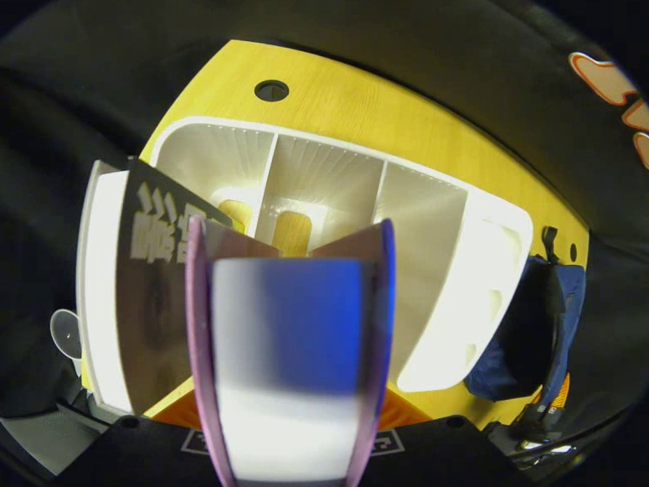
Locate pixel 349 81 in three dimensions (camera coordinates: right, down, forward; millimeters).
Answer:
(54, -320, 389)

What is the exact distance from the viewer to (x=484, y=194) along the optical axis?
0.208 meters

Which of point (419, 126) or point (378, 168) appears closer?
point (378, 168)

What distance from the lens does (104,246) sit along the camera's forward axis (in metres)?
0.091

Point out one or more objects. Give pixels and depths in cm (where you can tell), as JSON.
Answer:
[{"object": "dark book", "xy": [157, 299], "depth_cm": 12.7}, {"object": "white bookshelf", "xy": [332, 199]}, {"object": "wooden table", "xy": [393, 124], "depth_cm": 40.0}]

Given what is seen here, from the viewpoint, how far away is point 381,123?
0.395 metres

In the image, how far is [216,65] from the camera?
1.119ft

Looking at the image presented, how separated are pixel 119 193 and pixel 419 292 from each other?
0.250 metres

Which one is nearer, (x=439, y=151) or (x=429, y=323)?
(x=429, y=323)

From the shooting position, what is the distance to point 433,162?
408mm

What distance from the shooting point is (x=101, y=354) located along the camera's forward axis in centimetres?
8.4

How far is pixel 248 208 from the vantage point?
1.073 feet

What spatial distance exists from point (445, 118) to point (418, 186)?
1.083 feet

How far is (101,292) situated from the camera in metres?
0.088

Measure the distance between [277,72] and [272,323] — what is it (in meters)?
0.471

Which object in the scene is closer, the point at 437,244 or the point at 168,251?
the point at 168,251

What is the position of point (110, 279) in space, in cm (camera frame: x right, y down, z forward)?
(-9.3, 1.7, 8.9)

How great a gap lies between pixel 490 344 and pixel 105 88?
2.971 ft
